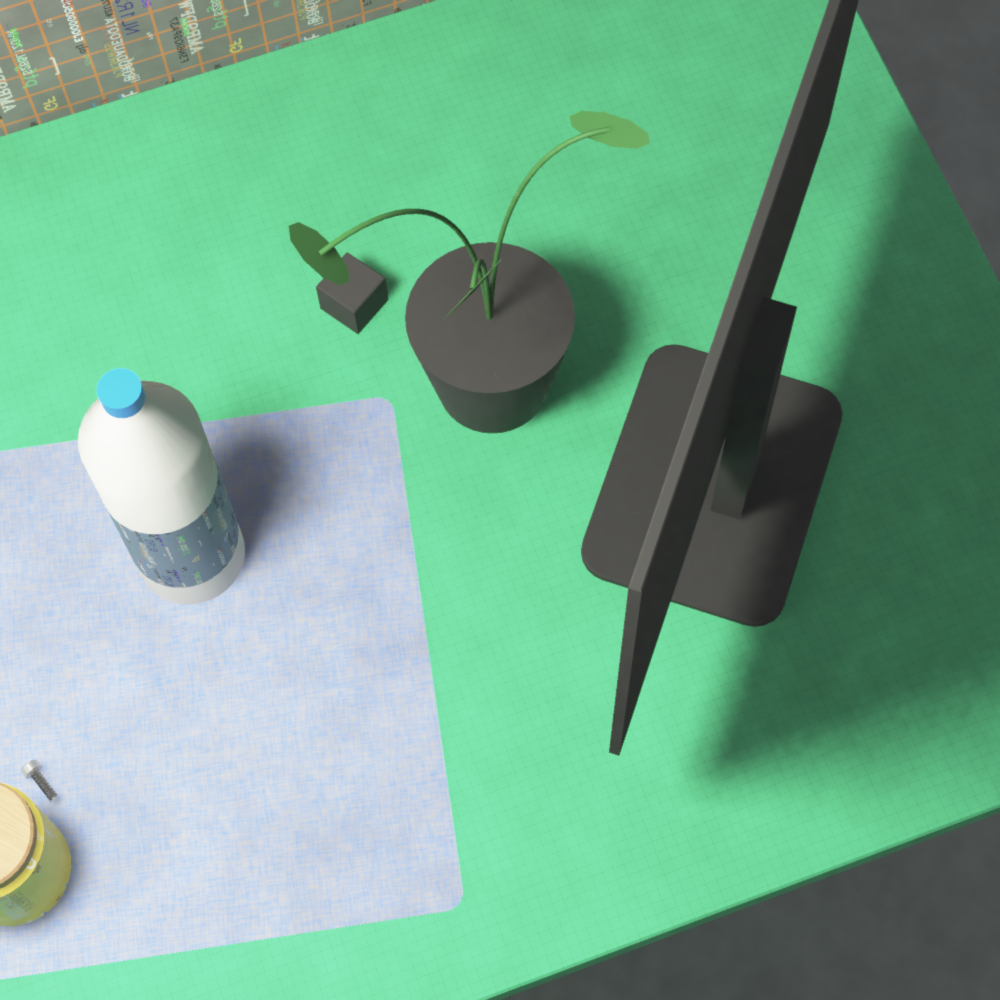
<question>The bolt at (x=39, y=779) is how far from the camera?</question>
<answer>5.2 feet</answer>
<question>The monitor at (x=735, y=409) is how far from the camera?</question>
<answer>4.9 feet</answer>
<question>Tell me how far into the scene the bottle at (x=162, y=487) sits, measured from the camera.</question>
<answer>4.7 feet</answer>
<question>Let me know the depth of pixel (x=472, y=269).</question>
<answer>5.3 feet</answer>
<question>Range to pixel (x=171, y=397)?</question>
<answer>4.7 feet</answer>
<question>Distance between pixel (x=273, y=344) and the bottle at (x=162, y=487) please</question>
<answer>1.1 feet</answer>
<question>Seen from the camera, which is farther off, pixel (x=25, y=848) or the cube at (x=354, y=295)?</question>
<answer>the cube at (x=354, y=295)</answer>
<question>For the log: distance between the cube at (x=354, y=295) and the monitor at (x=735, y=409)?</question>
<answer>1.3 feet</answer>
